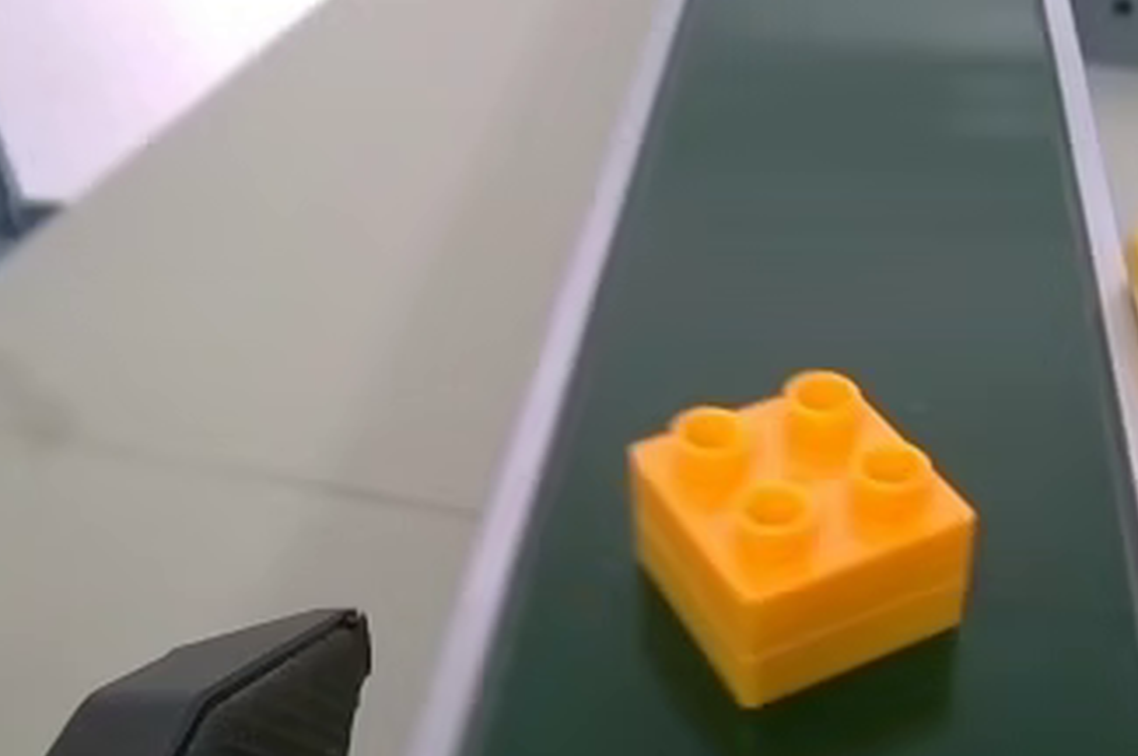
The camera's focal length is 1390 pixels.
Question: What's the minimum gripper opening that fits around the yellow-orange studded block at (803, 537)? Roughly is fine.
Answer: 3 cm.

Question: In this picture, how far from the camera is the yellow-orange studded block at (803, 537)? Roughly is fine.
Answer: 14 cm.

